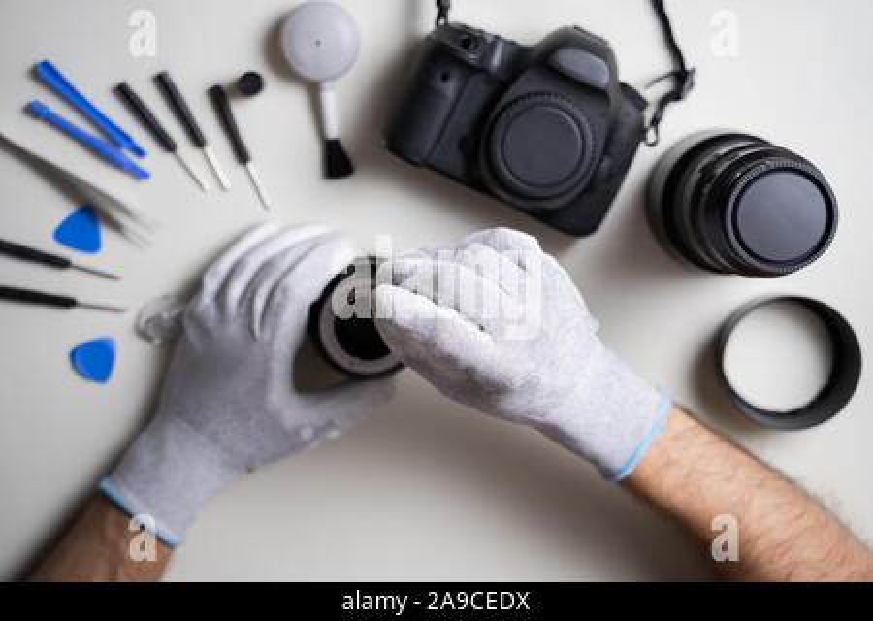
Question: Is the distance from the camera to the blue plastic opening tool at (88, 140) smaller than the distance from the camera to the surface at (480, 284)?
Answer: no

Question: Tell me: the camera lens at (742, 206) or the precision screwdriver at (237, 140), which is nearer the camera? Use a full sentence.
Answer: Between the camera lens at (742, 206) and the precision screwdriver at (237, 140), the one more in the foreground is the camera lens.

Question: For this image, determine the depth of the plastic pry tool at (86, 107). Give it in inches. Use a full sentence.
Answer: The plastic pry tool at (86, 107) sits 22.6 inches from the camera.

